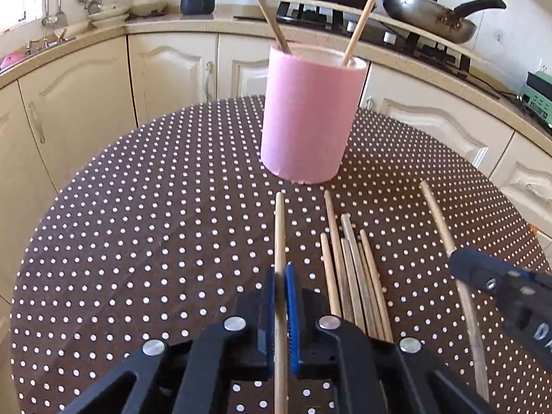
**Looking at the picture, what's the actual width of the pink cylindrical holder near 309,118? Use a full sentence.**
The pink cylindrical holder near 309,118 is approximately 7.6 centimeters in width.

**For the pan near 436,15 and the pink cylindrical holder near 309,118, whose distance to the camera is larger? Use a full sentence.**
Between the pan near 436,15 and the pink cylindrical holder near 309,118, the greater distance from the camera belongs to the pan.

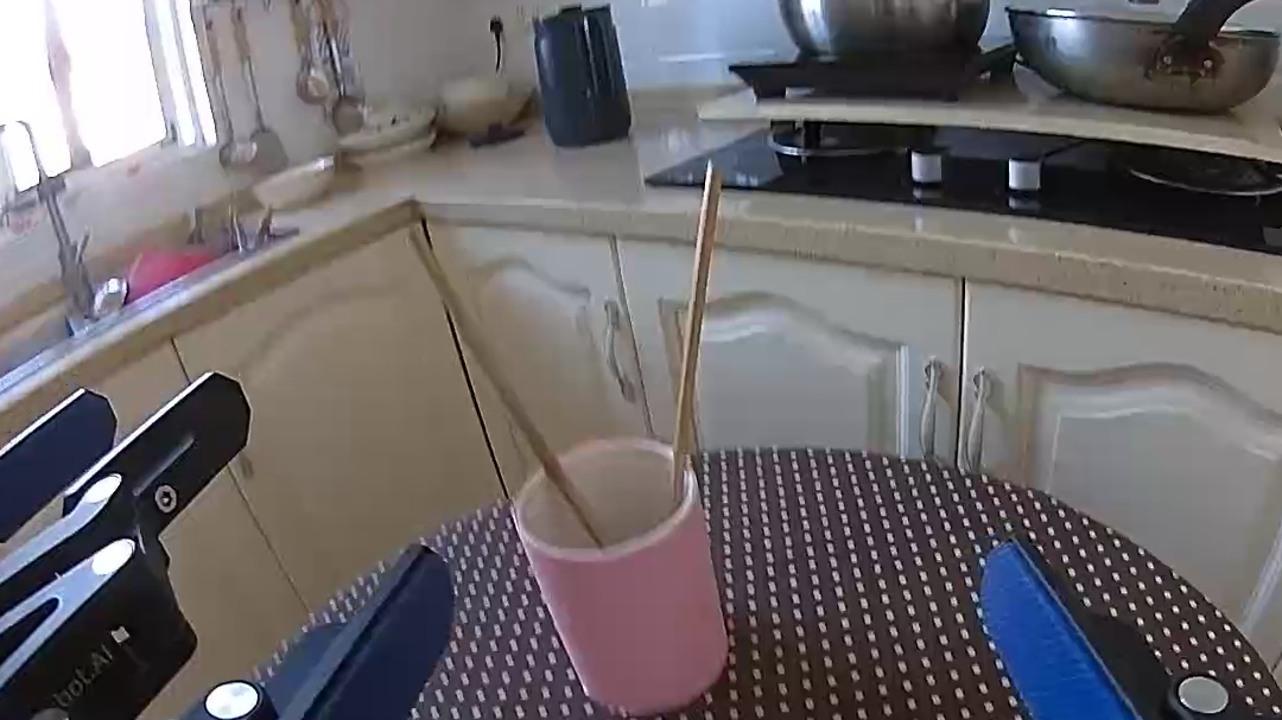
**Looking at the picture, what's the actual width of the pink cup near 626,579? Tell me briefly.**
The pink cup near 626,579 is approximately 7.8 centimeters in width.

**For the pink cup near 626,579 and the dark kettle near 584,75, whose distance to the camera is larger? Use a full sentence.**
Between the pink cup near 626,579 and the dark kettle near 584,75, the greater distance from the camera belongs to the dark kettle.

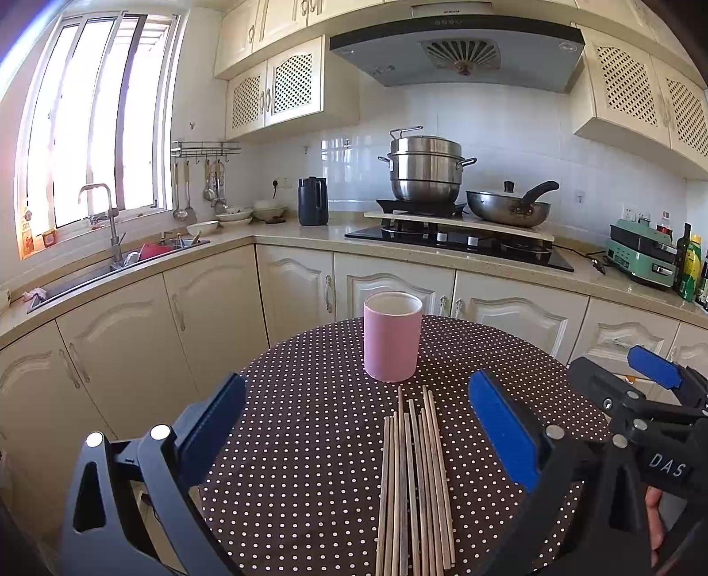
**Looking at the picture, what's the actual width of the empty pink cylindrical holder near 392,336? Use a full sentence.**
The empty pink cylindrical holder near 392,336 is approximately 7.9 centimeters in width.

**For the brown polka-dot cloth near 309,398 and the stove near 460,239, whose distance to the camera is larger? Use a full sentence.**
Between the brown polka-dot cloth near 309,398 and the stove near 460,239, the greater distance from the camera belongs to the stove.

